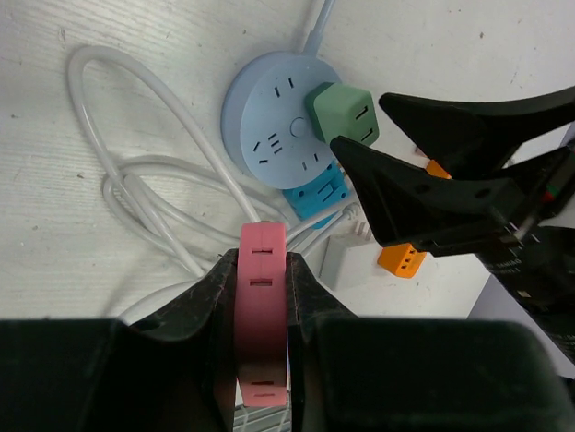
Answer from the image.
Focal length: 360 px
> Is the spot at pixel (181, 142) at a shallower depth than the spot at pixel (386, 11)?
yes
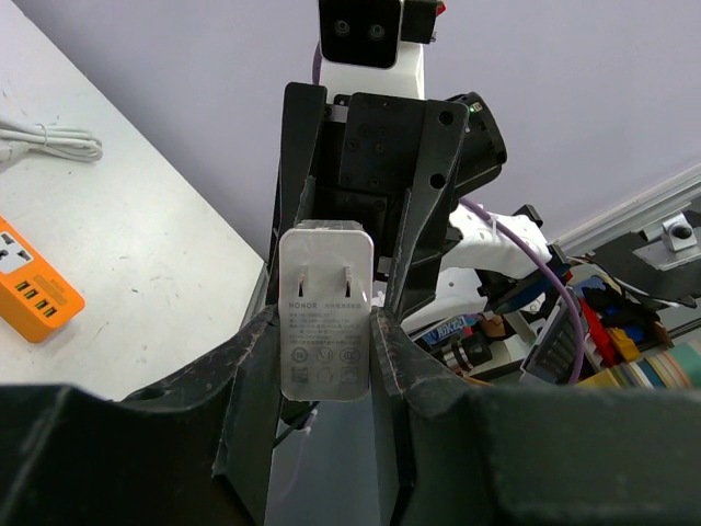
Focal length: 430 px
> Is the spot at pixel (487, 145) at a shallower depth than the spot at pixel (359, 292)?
no
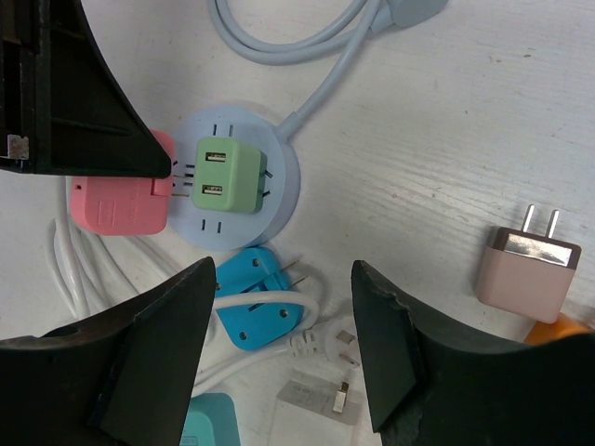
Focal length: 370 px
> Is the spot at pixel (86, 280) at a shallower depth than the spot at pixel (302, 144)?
no
